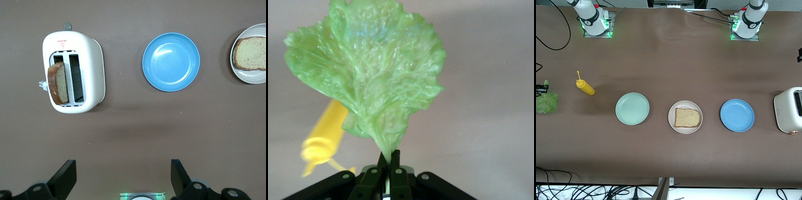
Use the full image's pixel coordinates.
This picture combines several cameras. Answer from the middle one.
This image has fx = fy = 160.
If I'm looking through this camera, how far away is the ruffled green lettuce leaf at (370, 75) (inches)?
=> 4.4
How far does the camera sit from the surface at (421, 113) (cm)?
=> 39.4
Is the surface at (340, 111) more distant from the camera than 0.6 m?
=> No
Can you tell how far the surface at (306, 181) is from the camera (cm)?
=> 54.0
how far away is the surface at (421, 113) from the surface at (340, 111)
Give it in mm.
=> 188
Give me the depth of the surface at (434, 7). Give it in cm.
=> 27.3
